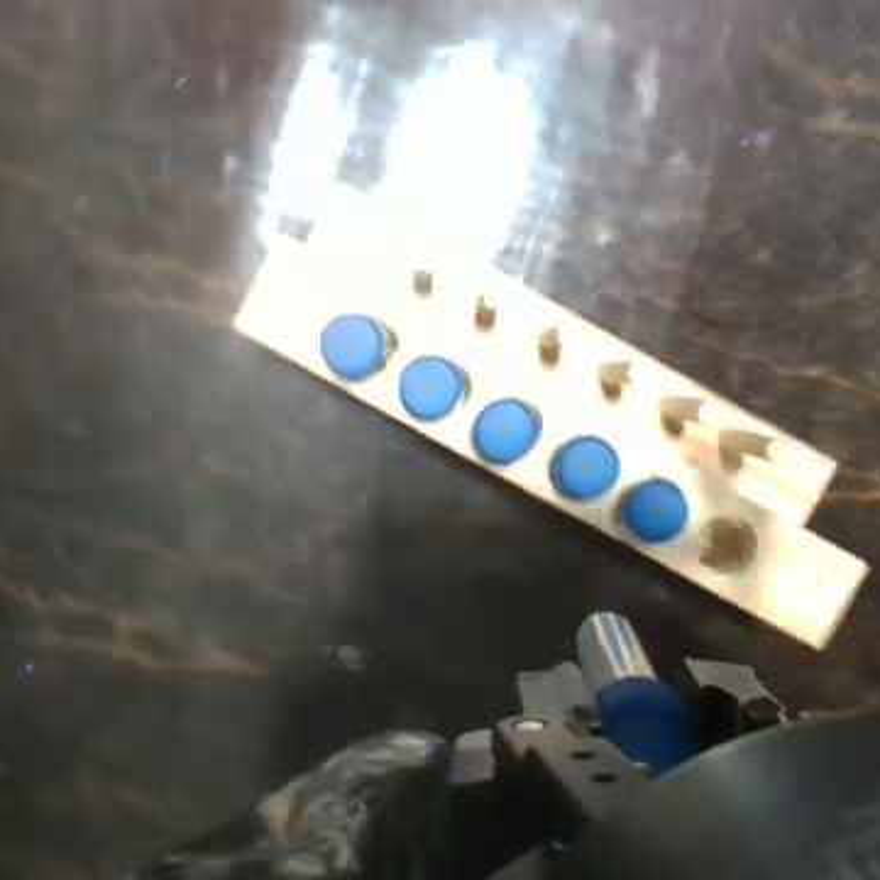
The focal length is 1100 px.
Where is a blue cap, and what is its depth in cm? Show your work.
Position in the image: (509, 419)
Edge pixels: (482, 455), (528, 408)
Size in pixels = sqrt((528 - 482)^2 + (455 - 408)^2) = 66 px
True size ≈ 2.2 cm
Depth = focal length * true size / size in pixels = 1100 * 2.2 / 66 = 36.7 cm
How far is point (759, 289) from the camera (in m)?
0.464
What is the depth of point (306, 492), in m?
0.472
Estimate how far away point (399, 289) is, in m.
0.453
